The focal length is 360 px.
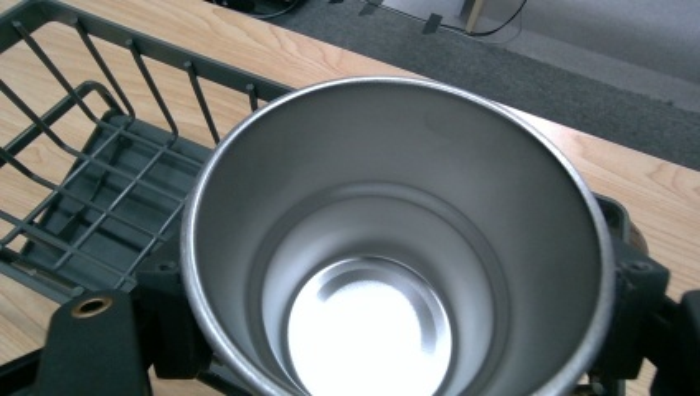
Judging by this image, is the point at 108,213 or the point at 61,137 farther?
the point at 61,137

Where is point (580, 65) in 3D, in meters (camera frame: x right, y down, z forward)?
(0.884, -0.508, 1.364)

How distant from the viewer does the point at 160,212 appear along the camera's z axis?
0.588ft

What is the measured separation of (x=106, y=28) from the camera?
140 millimetres

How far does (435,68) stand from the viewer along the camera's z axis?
131.8cm

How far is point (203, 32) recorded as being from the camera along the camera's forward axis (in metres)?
0.302

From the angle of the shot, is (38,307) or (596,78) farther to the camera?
(596,78)

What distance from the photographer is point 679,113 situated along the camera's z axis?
1253 mm

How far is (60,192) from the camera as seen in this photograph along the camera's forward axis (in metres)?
0.164

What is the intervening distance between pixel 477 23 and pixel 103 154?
1.600 meters

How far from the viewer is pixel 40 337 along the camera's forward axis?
0.573 feet

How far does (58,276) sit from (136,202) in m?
0.050

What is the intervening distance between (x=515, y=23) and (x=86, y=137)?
1.661 metres

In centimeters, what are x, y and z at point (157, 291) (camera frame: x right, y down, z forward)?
(-3.6, 1.8, 6.7)

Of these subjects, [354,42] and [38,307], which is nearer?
[38,307]

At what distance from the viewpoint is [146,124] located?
0.199m

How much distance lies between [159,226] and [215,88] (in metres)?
0.134
